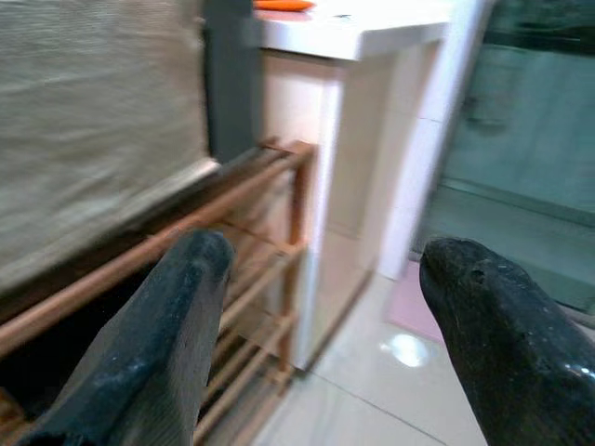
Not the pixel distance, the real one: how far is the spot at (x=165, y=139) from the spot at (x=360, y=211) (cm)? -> 58.9 cm
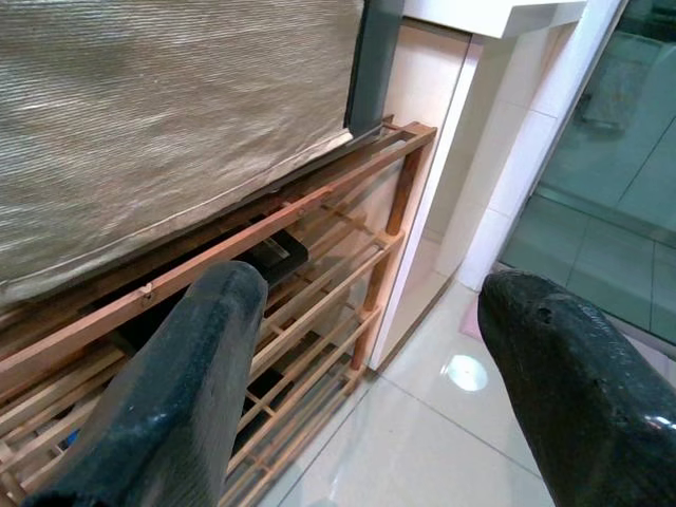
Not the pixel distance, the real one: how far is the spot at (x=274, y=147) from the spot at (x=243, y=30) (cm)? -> 9.7 cm
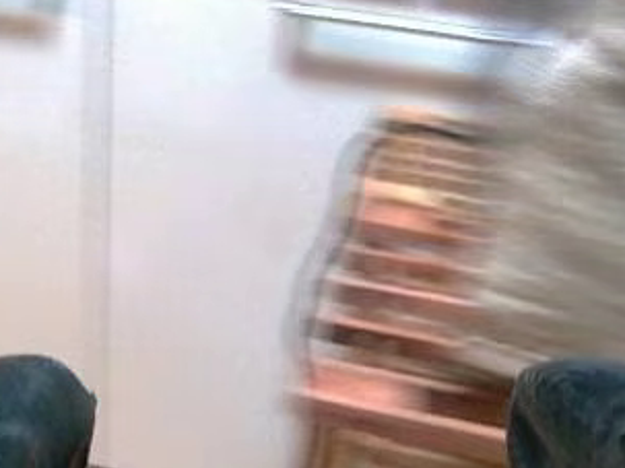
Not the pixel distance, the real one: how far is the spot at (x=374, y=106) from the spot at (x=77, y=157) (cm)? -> 33.4 cm
